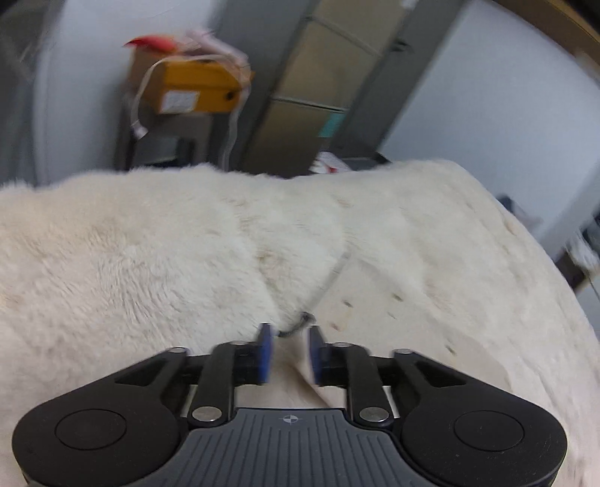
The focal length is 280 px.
- Need depth of pixel (333,256) from the camera. No need to be exact.
- ~30 cm
- the camera and pixel (423,155) more than 450 cm apart?
- No
- Distance of pixel (401,243) from the lens? No need to be exact.
- ~38 cm
- Between pixel (428,73) and pixel (161,302), how far is it? No need to be exact.
- ~260 cm
- If you measured straight from pixel (402,108) to pixel (333,256) with a ruler, what would you get? No need to be exact.
- ~238 cm
